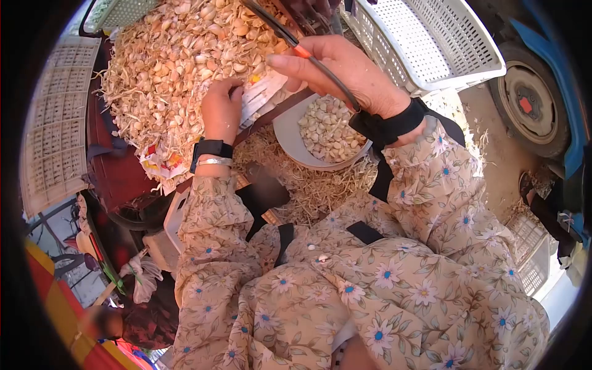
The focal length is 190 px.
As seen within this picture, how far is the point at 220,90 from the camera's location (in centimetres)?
24.4

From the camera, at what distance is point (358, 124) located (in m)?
0.24

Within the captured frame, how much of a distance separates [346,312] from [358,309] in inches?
0.73

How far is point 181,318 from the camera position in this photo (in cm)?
13.4

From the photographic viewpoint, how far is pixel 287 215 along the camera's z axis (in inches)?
30.69

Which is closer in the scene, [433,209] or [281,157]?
[433,209]

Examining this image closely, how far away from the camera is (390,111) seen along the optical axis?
15.3cm

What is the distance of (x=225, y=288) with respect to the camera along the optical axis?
18.4 centimetres

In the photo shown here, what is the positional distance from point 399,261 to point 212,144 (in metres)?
0.28

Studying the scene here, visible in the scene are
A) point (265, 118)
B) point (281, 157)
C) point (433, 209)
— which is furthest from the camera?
point (281, 157)

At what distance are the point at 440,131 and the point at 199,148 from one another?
1.080 ft

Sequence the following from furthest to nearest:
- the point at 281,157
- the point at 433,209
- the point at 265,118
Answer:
the point at 281,157, the point at 265,118, the point at 433,209

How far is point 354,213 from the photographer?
35.5cm

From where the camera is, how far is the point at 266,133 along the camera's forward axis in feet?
2.19

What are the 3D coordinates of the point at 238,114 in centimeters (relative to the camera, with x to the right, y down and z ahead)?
(-11.1, -11.9, 27.4)

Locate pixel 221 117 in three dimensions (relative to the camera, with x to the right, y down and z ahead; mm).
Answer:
(-126, -105, 246)

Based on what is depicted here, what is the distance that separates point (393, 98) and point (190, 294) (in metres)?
0.31

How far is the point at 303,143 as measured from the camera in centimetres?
64.4

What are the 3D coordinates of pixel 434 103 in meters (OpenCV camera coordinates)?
(0.505, -0.340, 0.574)

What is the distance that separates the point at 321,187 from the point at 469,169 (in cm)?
54.9

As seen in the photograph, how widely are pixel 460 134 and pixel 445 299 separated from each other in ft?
0.78

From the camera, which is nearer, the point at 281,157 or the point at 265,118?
the point at 265,118
